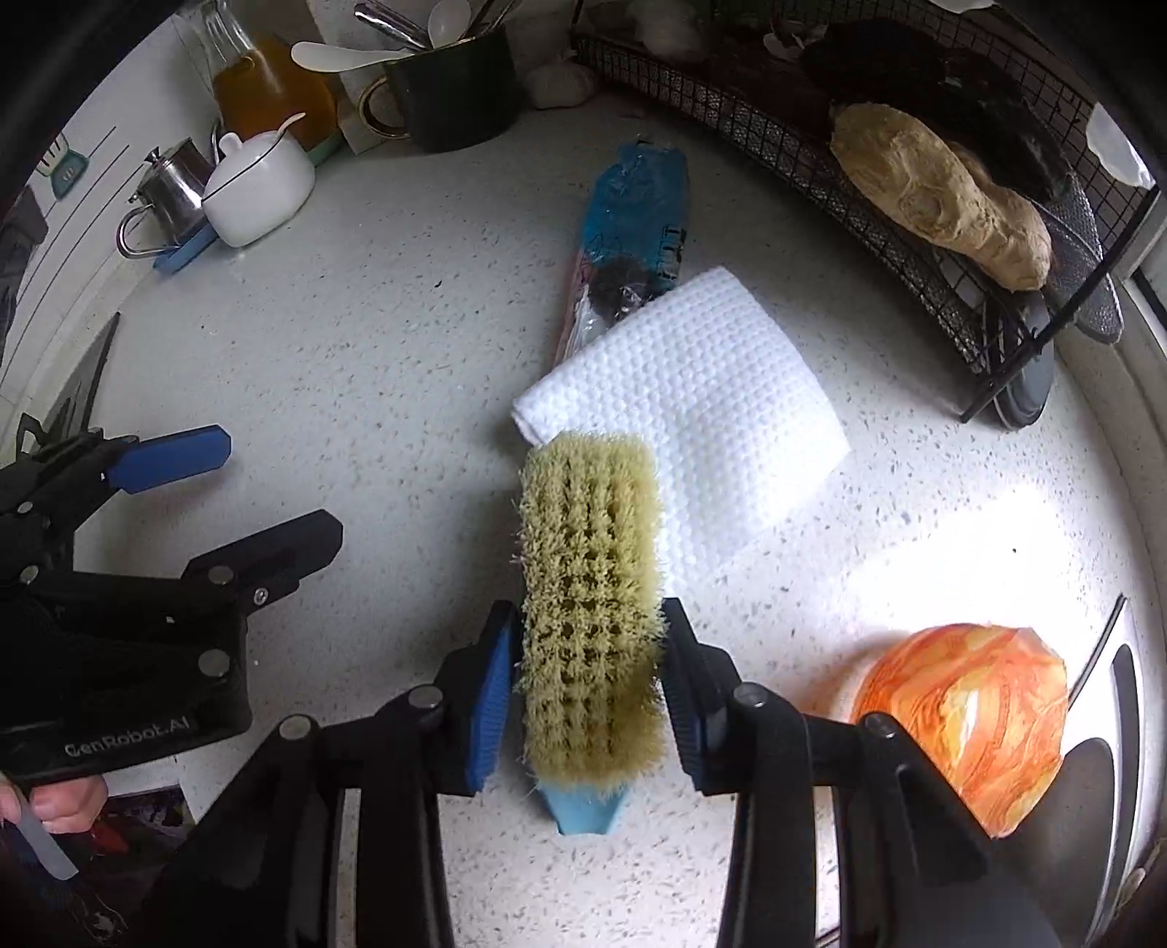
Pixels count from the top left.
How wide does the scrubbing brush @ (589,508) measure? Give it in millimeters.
30 mm
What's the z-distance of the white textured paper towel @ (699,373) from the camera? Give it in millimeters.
128 mm
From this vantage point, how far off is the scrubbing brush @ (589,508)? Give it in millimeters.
99 mm
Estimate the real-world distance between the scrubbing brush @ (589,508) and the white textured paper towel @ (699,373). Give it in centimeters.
6.0 cm
